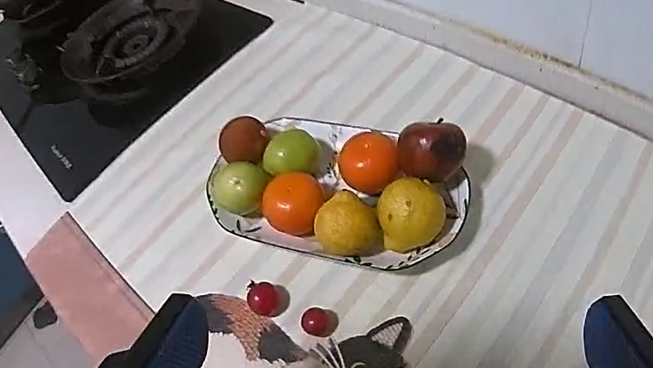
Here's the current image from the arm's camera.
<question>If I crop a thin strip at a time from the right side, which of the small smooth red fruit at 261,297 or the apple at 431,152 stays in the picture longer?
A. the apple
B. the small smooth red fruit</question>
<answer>B. the small smooth red fruit</answer>
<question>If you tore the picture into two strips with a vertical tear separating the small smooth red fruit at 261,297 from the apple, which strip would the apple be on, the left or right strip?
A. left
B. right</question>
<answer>B. right</answer>
